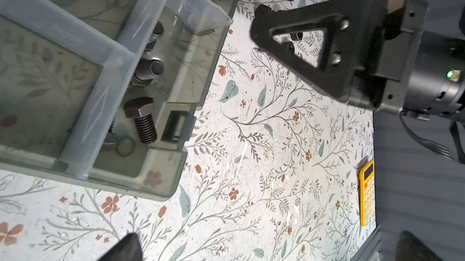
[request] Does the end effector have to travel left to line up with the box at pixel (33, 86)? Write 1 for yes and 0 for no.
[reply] 1
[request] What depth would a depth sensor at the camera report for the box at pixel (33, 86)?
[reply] roughly 16.7 cm
